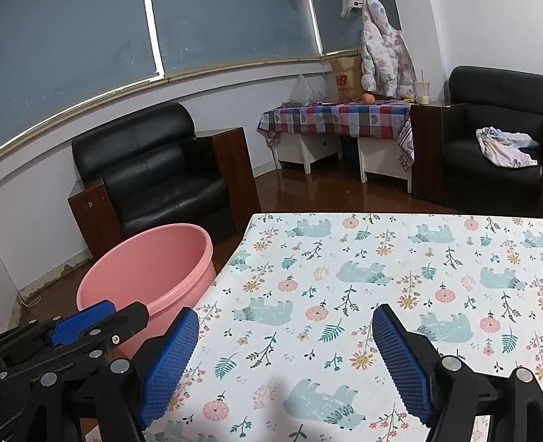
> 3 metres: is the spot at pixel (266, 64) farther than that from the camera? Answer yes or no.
No.
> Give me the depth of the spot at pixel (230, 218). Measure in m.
About 1.41 metres.
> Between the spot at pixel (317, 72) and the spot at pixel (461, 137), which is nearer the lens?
The spot at pixel (461, 137).
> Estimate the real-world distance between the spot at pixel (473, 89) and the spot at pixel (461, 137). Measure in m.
About 0.45 metres.
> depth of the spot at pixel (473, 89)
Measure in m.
About 1.24 metres.
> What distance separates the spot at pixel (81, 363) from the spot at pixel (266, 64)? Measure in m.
About 2.40 metres.
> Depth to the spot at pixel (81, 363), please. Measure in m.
About 0.08 metres.
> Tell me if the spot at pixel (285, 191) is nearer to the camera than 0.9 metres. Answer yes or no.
No.
